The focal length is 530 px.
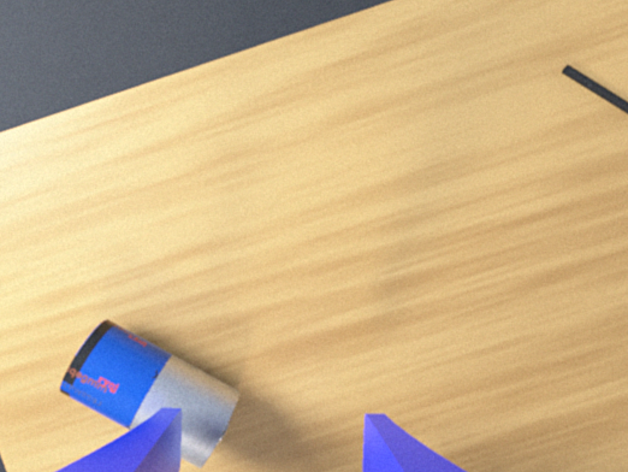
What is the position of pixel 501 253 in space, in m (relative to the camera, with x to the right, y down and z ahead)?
(0.063, 0.006, 0.183)

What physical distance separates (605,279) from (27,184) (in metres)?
0.199

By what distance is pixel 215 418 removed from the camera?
158 millimetres

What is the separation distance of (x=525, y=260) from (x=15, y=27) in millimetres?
188

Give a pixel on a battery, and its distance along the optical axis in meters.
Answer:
(147,385), 0.156 meters

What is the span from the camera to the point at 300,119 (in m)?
0.178

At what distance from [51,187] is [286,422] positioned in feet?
0.373

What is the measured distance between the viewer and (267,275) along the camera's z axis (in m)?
0.181

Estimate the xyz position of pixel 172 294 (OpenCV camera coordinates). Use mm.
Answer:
(-48, 20, 180)

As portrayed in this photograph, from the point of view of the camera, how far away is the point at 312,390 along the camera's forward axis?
0.602 ft

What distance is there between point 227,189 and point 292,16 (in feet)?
0.201

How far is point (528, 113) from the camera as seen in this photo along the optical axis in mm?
181

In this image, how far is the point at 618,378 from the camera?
18.8cm

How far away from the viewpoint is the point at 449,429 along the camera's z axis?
0.611 feet

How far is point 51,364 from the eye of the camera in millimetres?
179
